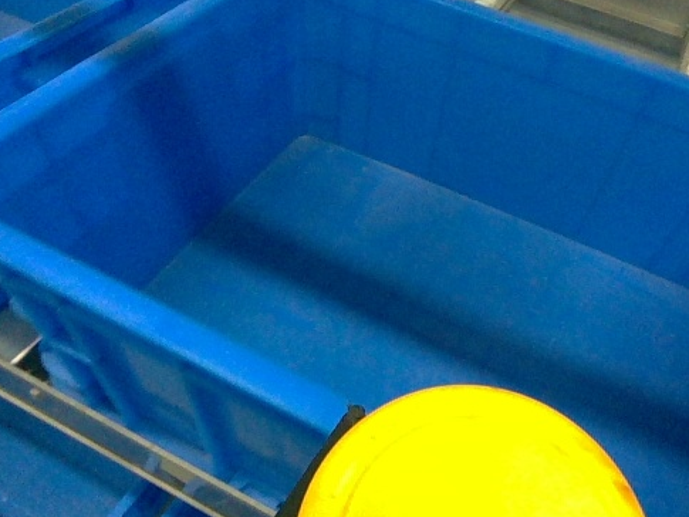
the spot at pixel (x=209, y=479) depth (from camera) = 32.0 centimetres.
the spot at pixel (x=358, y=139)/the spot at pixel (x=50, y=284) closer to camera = The spot at pixel (x=50, y=284).
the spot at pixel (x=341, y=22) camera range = 45.6 centimetres.
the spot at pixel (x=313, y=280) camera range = 44.8 centimetres.
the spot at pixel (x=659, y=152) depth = 39.4 centimetres.
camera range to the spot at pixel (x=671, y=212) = 41.7 centimetres.
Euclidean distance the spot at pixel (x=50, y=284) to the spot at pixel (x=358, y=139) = 34.5 centimetres.
